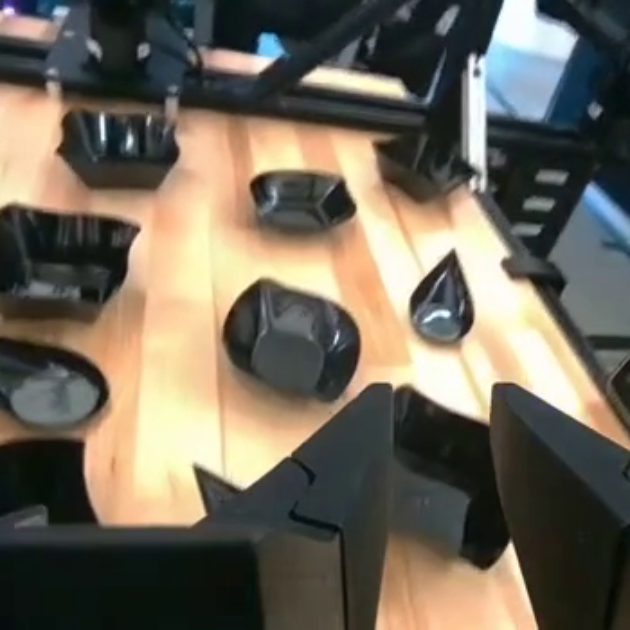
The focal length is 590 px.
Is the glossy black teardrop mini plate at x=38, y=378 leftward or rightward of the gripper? left
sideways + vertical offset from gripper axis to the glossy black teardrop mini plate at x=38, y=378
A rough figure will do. left: 20 cm and down: 8 cm
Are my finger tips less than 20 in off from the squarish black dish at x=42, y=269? yes
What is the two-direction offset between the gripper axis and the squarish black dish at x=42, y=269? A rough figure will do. left: 24 cm and down: 5 cm
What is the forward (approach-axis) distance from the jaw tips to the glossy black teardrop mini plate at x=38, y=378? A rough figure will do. approx. 18 cm
